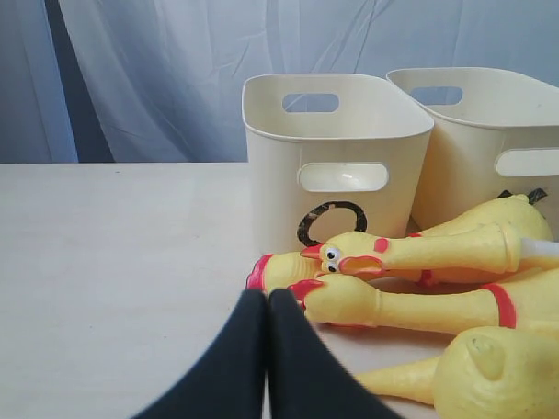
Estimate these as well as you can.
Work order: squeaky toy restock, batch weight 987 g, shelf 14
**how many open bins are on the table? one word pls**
Two

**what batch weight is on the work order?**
987 g

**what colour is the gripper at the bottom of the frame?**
black or very dark

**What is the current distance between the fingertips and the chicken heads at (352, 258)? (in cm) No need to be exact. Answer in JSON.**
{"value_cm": 25}

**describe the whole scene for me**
A pile of rubber chicken toys lies on the right side of a pale tabletop, in front of some open plastic containers. The left side of the table is mostly clear, and a light bluish sheet hangs behind it. A dark gripper pokes in from the bottom edge.

